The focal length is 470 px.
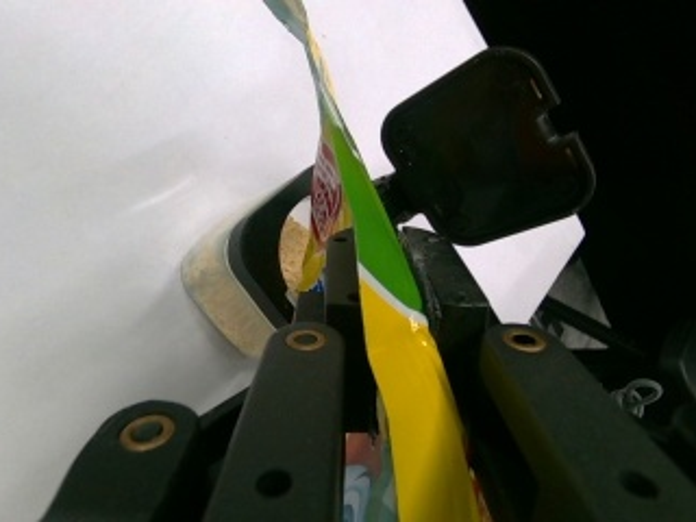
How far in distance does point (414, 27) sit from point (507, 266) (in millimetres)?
207

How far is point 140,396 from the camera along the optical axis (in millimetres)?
222

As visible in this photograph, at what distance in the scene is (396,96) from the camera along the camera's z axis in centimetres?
35.1

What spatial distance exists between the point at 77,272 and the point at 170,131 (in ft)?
0.289

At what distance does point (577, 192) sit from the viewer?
7.21 inches

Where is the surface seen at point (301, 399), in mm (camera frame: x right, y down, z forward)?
(-6, 19, 63)

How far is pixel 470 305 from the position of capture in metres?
0.082

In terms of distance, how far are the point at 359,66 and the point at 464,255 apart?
0.160 metres

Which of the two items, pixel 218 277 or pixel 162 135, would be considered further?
pixel 162 135

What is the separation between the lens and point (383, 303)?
0.080 metres

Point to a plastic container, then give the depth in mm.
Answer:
[207,294], 232 mm

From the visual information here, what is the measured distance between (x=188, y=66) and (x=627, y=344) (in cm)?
129.4

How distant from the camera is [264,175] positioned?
27.8cm

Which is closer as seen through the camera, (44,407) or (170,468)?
(170,468)

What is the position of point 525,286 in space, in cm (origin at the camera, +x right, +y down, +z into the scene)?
(15.2, 2.1, 40.8)

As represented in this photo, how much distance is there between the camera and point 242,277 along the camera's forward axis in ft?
0.606

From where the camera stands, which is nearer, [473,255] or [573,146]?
[573,146]

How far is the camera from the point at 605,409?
0.200ft
